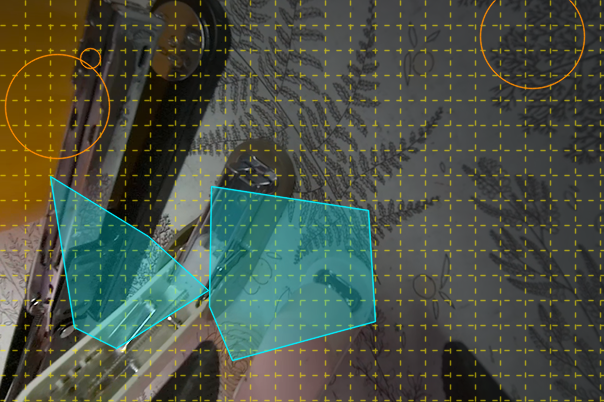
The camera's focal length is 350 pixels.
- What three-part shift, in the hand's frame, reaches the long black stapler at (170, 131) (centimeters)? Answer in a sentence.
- I'd say 6.6 centimetres to the left, 3.0 centimetres up and 7.5 centimetres forward.
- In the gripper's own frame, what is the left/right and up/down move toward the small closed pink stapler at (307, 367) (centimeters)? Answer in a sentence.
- Move the gripper 0.7 centimetres to the left and 0.8 centimetres down.
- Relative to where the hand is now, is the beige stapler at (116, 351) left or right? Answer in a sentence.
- I'd say left.
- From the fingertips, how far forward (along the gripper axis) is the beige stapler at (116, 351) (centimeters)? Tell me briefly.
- 2.0 centimetres.
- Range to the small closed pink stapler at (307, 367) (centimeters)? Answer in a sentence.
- The depth is 10.2 centimetres.
